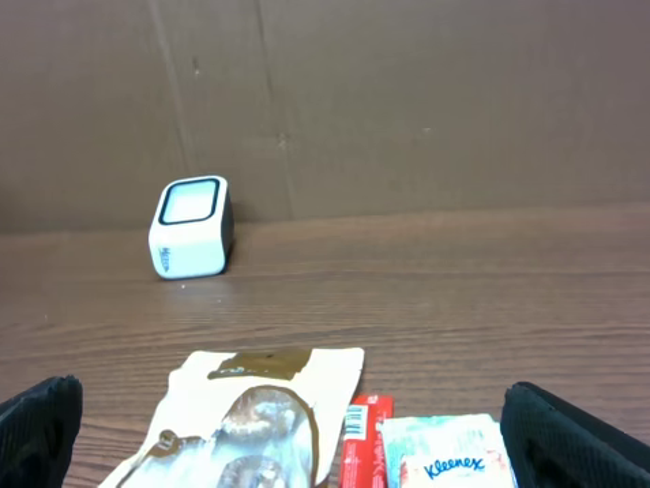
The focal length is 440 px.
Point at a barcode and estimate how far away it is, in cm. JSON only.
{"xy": [356, 413], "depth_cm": 30.7}
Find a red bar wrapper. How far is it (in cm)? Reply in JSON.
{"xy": [361, 468], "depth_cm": 26.8}
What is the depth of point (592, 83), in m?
0.508
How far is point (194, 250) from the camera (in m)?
0.524
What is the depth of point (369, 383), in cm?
34.1
